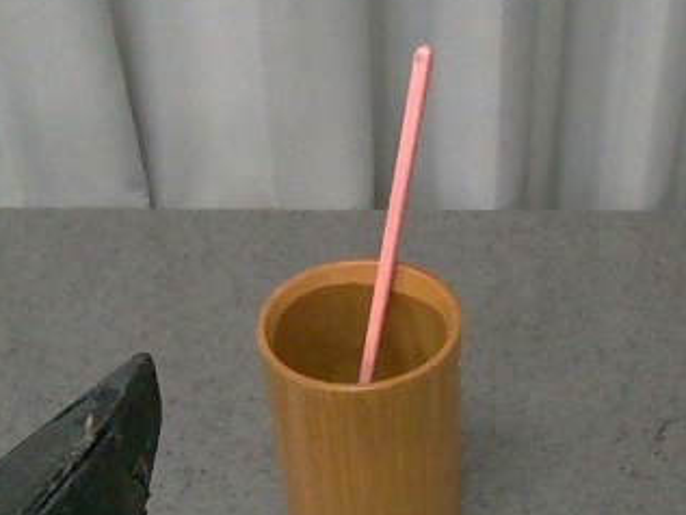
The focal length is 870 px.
In the actual world, the chopstick at 394,210 is how far from the holder at 366,429 (inches)?
Approx. 3.7 in
In the actual world, point 33,468 is how far from point 135,33 (inches)?
Approx. 22.8 in
In the actual world, point 429,487 is how far from point 630,100 (inches)?
Approx. 14.5 in
In the actual world, point 247,197 is how far from point 546,371 (inches)?
Approx. 11.0 in
